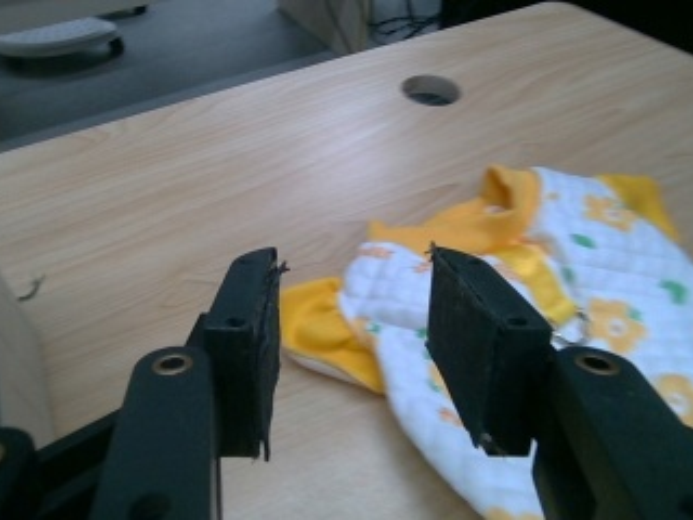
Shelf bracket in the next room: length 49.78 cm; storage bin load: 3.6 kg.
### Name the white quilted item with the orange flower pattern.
a small piece of clothing

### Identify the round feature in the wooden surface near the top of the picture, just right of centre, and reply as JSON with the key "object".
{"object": "cable hole"}

### For the log: distance between the yellow sleeve seen at (x=330, y=330) and the surface at (x=427, y=434)? [cm]
about 6.4 cm

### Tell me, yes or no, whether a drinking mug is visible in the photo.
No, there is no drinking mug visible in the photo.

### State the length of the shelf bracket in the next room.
The shelf bracket in the next room is 49.78 cm long.

### Measure the straight-line distance from the surface at (x=68, y=321) to the surface at (x=70, y=356). [cm]
about 2.1 cm

### Can you measure the surface at (x=7, y=120) to the surface at (x=289, y=152)? [cm]
about 127.2 cm

